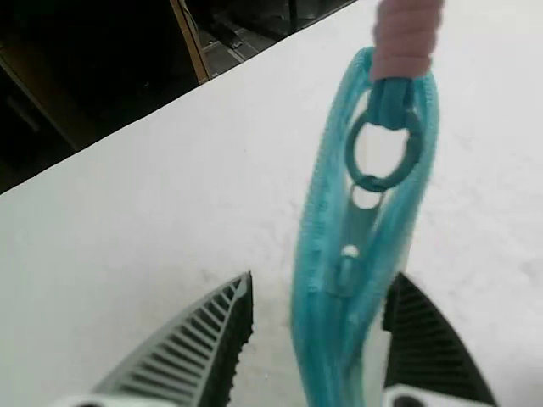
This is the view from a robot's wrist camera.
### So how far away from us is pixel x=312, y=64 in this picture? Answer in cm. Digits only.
41.1

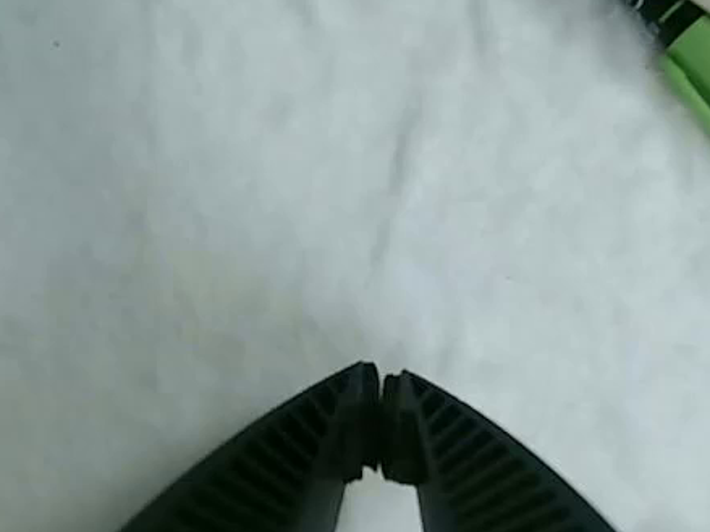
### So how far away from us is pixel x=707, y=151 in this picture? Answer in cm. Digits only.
14.8

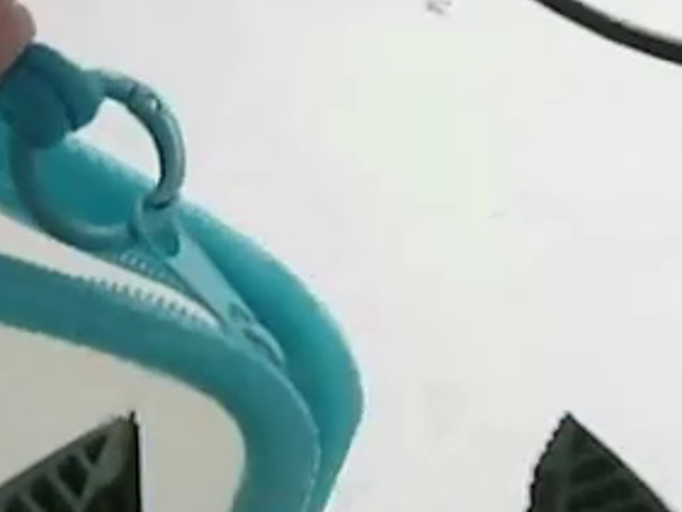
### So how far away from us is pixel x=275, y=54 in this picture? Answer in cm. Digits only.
51.7

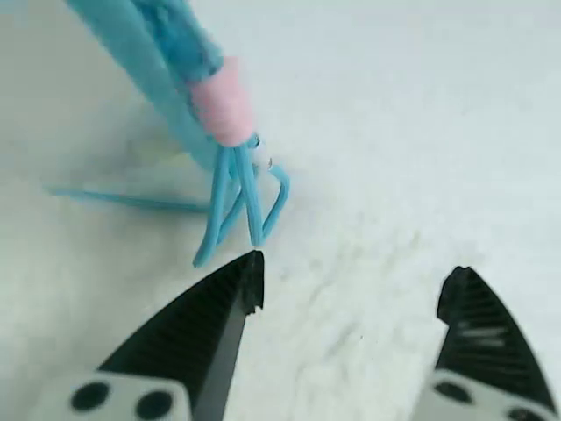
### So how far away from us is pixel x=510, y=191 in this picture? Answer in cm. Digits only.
25.1

